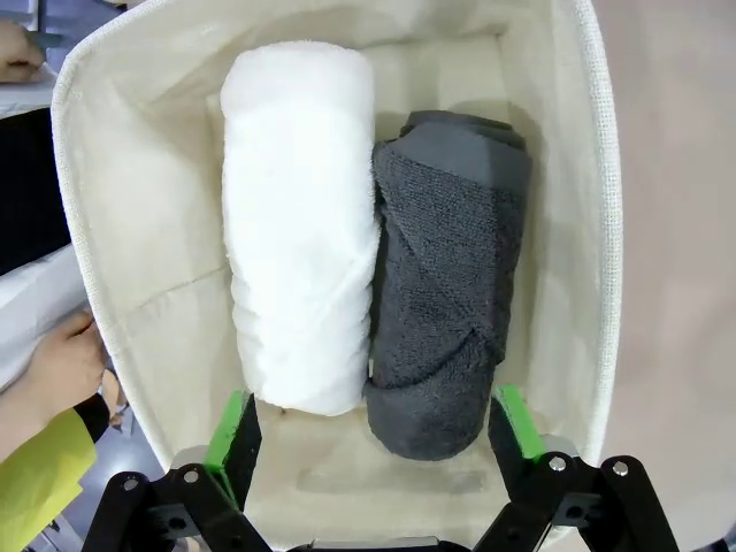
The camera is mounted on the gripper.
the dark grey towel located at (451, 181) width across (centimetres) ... 7
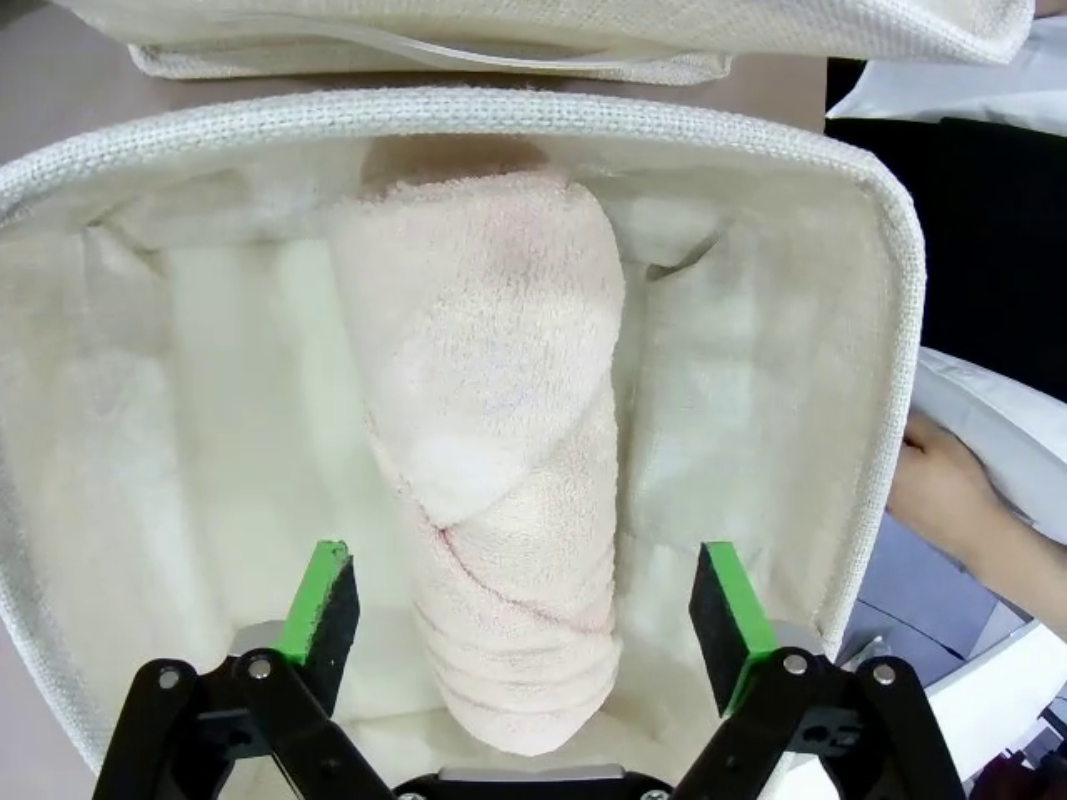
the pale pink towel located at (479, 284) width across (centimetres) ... 6
